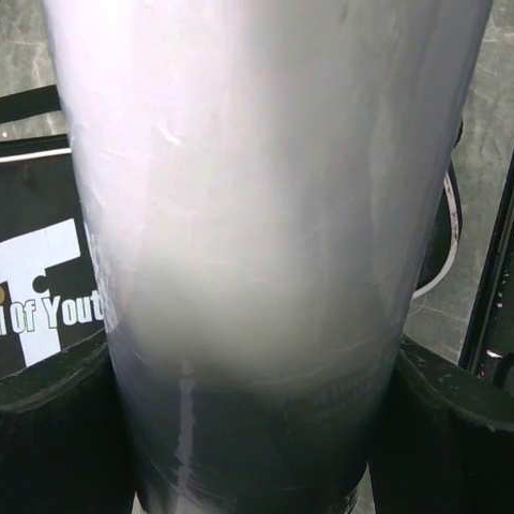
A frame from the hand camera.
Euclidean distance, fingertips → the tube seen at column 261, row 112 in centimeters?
approx. 10.2 cm
